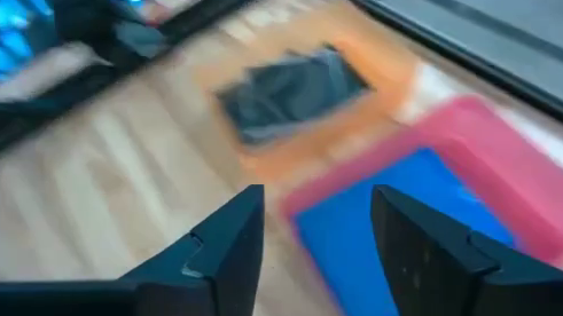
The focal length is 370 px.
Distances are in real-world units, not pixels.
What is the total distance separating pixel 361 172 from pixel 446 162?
11.3 centimetres

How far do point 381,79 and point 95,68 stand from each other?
479 mm

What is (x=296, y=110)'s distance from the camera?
510mm

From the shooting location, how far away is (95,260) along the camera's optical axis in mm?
459

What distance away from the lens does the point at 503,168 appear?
42.5cm

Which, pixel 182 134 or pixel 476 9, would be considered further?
pixel 476 9

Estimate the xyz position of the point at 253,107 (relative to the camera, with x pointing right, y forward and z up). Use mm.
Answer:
(-39, 526, 72)

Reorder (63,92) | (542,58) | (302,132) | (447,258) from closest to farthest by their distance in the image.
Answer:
1. (447,258)
2. (302,132)
3. (63,92)
4. (542,58)

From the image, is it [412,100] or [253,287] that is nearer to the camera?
[253,287]

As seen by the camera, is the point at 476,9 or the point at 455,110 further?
the point at 476,9

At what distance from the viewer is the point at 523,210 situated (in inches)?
15.67

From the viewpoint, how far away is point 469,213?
0.377m

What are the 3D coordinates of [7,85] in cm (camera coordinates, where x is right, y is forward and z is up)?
(-50.3, 68.5, 13.4)

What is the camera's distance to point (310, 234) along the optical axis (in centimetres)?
39.4

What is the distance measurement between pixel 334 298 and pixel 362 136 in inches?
8.53

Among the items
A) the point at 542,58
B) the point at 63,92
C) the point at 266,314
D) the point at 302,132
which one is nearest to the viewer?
the point at 266,314

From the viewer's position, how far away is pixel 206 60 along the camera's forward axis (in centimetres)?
62.4

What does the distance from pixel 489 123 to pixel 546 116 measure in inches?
3.66

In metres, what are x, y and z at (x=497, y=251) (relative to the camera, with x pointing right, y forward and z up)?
(0.039, 0.066, -0.017)

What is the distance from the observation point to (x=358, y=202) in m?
0.404

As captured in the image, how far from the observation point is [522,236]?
0.384 metres

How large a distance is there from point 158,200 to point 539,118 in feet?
1.625

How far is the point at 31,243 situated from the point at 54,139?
0.174 meters
